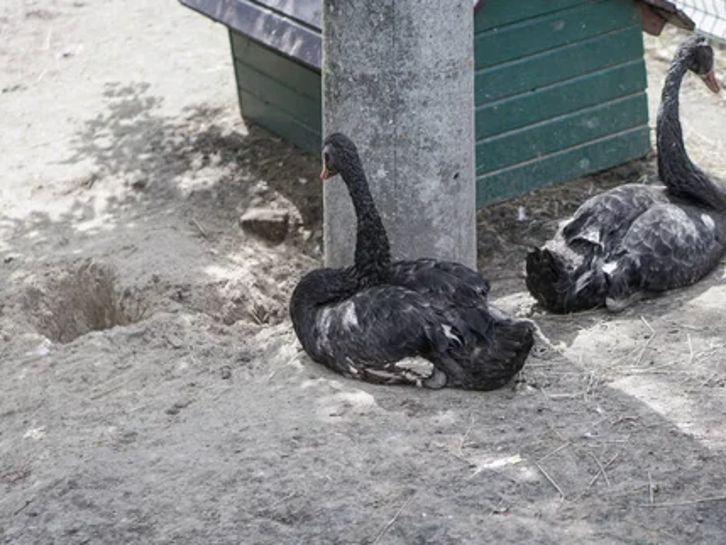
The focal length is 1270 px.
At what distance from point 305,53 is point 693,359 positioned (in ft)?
9.68

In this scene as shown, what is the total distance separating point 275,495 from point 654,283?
8.25 feet

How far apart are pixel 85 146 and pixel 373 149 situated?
355 cm

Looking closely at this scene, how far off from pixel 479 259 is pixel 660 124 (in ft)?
4.14

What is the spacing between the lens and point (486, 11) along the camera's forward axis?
7143 mm

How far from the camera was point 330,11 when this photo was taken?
572cm

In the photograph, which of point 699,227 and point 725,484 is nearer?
point 725,484

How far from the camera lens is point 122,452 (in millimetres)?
4967

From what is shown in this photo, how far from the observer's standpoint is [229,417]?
5.22 metres

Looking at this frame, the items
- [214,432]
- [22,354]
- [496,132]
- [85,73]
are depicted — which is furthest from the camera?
[85,73]

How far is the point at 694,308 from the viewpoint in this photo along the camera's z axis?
19.7 feet

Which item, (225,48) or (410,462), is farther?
(225,48)

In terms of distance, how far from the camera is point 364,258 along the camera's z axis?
18.4 ft

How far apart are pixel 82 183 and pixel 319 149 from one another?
1553 mm

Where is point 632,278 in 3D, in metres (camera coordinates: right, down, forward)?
(1.30, 0.03, 6.10)

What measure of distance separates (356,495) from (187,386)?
1.40 m

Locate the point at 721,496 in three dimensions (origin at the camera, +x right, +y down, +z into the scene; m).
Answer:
(1.23, 0.77, 4.33)

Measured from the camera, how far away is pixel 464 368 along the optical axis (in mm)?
5233

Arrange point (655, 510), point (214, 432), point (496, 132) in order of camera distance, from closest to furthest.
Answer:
point (655, 510) < point (214, 432) < point (496, 132)

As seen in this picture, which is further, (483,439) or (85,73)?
(85,73)

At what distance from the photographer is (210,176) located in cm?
818

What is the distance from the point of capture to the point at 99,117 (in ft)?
30.1

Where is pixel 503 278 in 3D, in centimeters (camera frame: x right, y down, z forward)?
(77, 3, 691)
